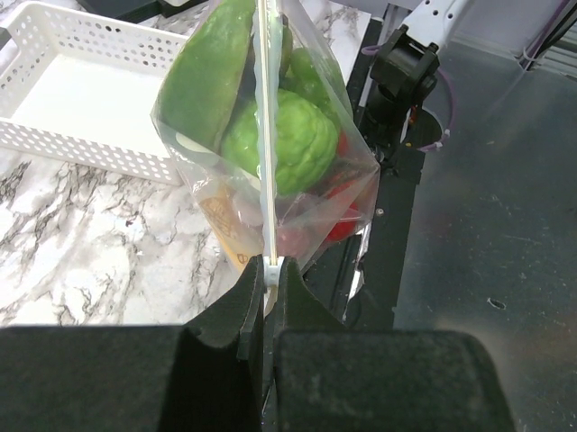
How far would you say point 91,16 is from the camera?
50.1 cm

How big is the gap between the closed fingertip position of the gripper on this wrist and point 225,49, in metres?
0.12

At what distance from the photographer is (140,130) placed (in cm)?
52.2

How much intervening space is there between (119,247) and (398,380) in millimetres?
474

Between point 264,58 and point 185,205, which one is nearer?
point 264,58

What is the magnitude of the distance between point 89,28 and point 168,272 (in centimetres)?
38.7

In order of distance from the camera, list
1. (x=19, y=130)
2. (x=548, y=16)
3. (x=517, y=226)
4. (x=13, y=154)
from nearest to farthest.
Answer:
(x=19, y=130) < (x=13, y=154) < (x=517, y=226) < (x=548, y=16)

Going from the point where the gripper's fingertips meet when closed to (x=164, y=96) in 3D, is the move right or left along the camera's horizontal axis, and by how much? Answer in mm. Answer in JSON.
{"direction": "left", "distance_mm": 66}

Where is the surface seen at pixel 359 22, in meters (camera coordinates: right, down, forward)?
(0.136, -0.399, 0.703)

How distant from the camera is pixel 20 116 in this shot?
1.664 ft

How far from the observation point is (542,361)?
0.45m

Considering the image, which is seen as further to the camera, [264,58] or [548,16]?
[548,16]

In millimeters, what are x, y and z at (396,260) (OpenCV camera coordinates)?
(144, 55, 485)

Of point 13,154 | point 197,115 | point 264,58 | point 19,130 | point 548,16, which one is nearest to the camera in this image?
point 264,58

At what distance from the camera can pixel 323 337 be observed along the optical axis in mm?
33

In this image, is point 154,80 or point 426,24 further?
point 154,80

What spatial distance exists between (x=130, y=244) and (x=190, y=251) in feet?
0.25

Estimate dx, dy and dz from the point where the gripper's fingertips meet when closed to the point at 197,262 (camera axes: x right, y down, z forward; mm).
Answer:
(-113, 35, 302)

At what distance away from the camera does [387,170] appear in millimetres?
548

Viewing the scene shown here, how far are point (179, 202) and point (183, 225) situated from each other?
1.41 inches

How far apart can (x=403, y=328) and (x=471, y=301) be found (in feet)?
0.35

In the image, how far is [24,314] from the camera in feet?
1.31

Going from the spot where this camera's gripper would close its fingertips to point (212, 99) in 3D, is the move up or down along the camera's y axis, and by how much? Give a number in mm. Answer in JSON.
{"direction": "up", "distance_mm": 86}

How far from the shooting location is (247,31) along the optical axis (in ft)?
0.58

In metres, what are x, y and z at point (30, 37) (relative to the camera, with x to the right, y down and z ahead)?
(-0.382, -0.268, 0.512)

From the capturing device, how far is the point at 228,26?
179 millimetres

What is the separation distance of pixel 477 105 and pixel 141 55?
58.2cm
